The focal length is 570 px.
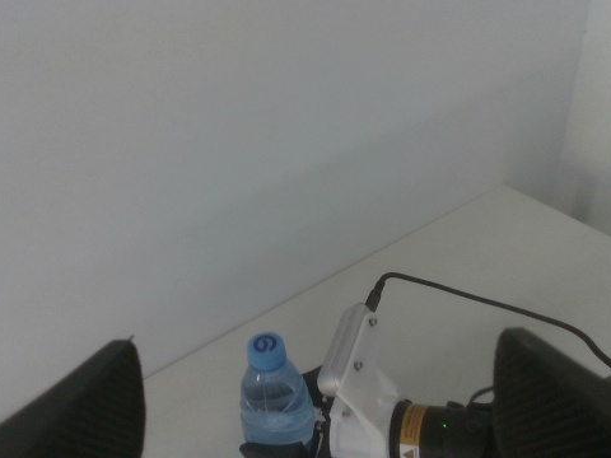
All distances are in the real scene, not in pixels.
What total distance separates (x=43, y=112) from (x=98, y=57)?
6.2 centimetres

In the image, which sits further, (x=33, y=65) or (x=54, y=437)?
(x=33, y=65)

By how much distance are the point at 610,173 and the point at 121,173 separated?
775 millimetres

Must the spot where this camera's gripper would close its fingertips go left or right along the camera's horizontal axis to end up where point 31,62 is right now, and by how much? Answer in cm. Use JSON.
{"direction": "left", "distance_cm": 21.3}

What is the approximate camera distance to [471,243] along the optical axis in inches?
31.81

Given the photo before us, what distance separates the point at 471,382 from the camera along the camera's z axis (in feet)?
2.047

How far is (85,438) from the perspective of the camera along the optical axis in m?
0.090

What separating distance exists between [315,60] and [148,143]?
0.193m

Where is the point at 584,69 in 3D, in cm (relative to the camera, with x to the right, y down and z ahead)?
(42.8, -24.5, 88.9)

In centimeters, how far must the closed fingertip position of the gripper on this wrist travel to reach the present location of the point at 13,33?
41.6

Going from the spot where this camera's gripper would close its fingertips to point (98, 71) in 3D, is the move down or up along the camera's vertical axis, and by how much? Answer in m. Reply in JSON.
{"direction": "up", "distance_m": 0.158}

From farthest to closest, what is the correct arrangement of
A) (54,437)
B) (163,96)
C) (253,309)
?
(253,309)
(163,96)
(54,437)

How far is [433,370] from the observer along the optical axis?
0.641 metres

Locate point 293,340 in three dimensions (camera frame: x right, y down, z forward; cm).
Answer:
(-1.5, 13.6, 70.0)

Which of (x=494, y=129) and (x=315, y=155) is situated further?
(x=494, y=129)

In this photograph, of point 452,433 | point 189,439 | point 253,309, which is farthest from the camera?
point 253,309

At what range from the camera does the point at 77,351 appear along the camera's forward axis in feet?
1.953

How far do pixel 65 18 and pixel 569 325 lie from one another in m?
0.603

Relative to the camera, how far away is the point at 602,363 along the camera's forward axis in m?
0.625

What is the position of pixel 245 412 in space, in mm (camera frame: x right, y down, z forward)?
(-51, 156, 488)

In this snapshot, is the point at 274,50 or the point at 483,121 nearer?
the point at 274,50

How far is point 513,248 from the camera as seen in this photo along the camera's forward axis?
78.9cm

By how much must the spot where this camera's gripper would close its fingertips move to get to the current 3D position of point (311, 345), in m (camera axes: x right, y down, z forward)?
(0.003, 0.111, 0.571)

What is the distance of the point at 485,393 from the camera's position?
0.610m

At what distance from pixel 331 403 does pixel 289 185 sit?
0.293 meters

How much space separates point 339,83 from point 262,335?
300 mm

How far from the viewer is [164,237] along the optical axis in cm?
59.1
